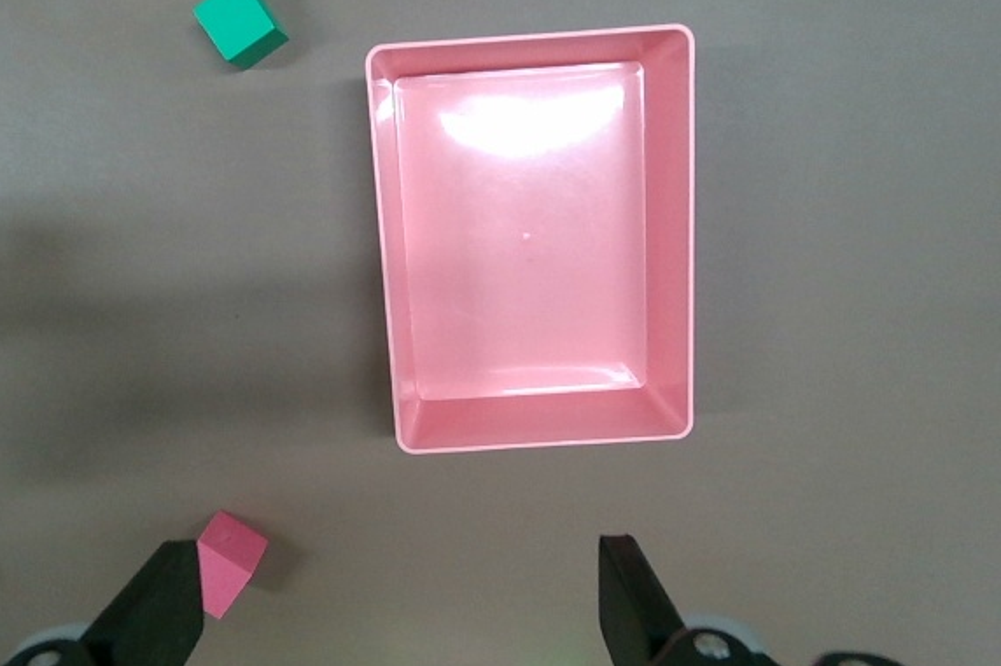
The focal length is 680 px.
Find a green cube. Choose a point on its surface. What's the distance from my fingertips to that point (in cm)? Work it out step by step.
Where the fingertips would meet: pixel (400, 546), depth ≈ 16.4 cm
Green cube: pixel (233, 16), depth ≈ 53.7 cm
Forward = object depth - fingertip depth = 53.7 - 16.4 = 37.3 cm
Right of the fingertips ≈ -15.7 cm
Down from the fingertips ≈ -28.6 cm
Total distance = √(forward² + right² + down²) = √(37.3² + (-15.7)² + (-28.6)²) = 49.6 cm
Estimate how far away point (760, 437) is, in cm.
65.4
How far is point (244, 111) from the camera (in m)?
0.601
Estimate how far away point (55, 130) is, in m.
0.607
